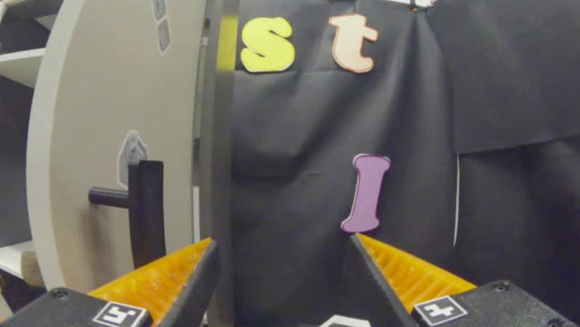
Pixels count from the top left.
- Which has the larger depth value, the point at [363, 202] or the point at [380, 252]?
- the point at [363, 202]
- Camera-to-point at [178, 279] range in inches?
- approximately 4.2 inches
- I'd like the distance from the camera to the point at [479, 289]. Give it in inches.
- approximately 2.9 inches
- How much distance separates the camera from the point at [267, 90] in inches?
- approximately 33.1 inches
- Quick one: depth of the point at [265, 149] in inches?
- approximately 32.7 inches
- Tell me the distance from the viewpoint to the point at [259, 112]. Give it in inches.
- approximately 33.0 inches
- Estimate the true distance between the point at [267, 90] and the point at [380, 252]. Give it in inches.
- approximately 30.8 inches
